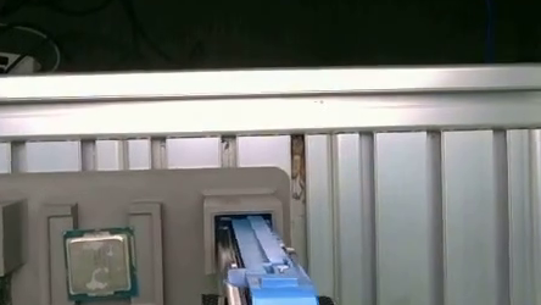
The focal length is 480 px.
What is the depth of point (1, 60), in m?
1.077
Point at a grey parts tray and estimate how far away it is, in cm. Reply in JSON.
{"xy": [23, 197], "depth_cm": 26.2}
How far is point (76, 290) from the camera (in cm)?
25.3
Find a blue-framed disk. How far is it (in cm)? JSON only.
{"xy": [256, 250], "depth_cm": 17.9}
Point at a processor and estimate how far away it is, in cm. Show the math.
Position in the image: (101, 264)
Opposite edges: (97, 229), (103, 297)
Size in the image = sqrt((103 - 97)^2 + (297 - 229)^2) = 68 px
Actual size ≈ 3.6 cm
Depth = focal length * actual size / size in the image = 480 * 3.6 / 68 = 25.4 cm
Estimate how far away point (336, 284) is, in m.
0.278
